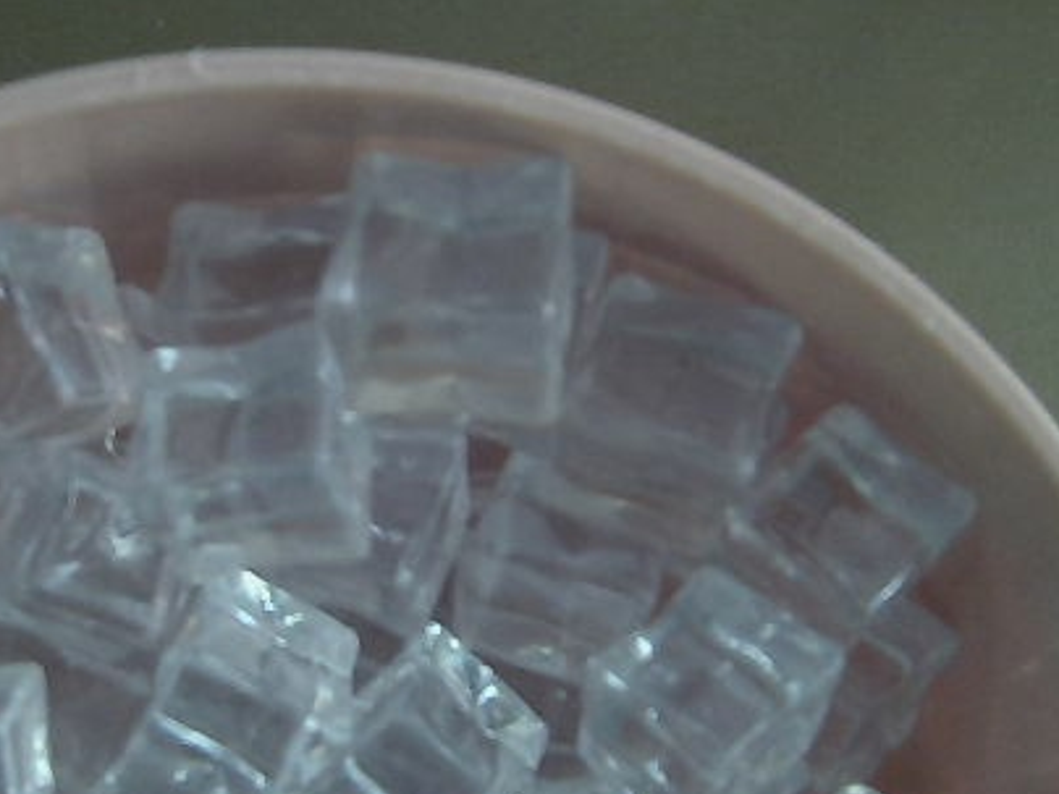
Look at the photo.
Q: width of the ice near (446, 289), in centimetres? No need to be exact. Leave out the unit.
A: 3
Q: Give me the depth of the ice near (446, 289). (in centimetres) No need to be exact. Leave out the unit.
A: 13
